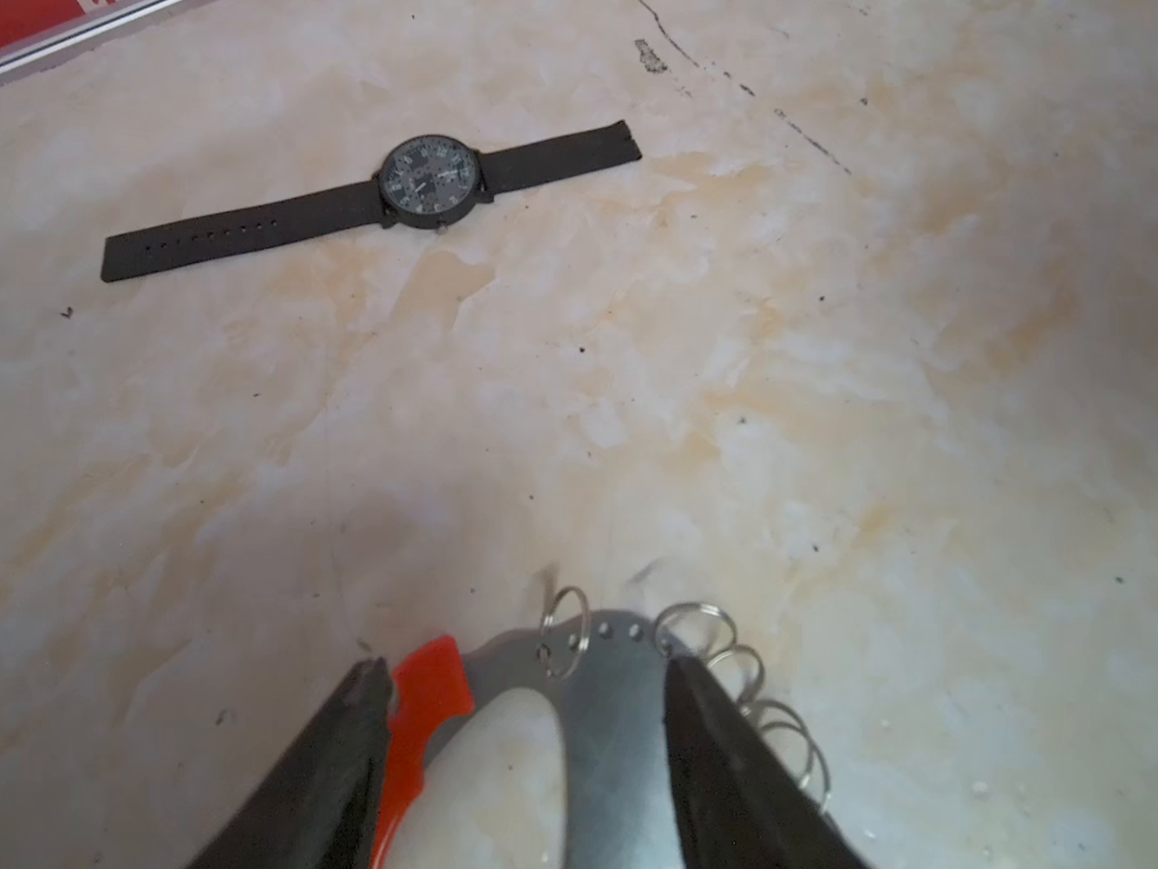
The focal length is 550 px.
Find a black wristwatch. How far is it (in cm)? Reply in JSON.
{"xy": [434, 178], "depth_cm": 22.3}
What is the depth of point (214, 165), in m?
0.238
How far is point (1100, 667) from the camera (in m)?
0.162
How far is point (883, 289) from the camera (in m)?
0.210
